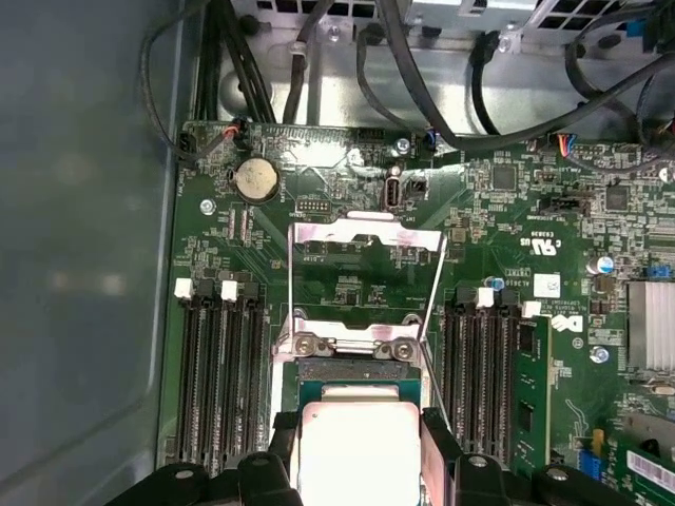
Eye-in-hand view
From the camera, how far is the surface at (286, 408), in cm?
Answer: Depth: 19.5 centimetres.
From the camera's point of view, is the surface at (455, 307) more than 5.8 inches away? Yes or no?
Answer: Yes
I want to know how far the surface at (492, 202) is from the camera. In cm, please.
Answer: Roughly 20.9 centimetres.
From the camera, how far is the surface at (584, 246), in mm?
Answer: 208 millimetres from the camera.
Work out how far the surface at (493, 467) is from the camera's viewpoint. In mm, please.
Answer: 104 millimetres.
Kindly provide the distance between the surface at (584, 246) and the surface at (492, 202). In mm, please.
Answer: It comes to 51 millimetres.
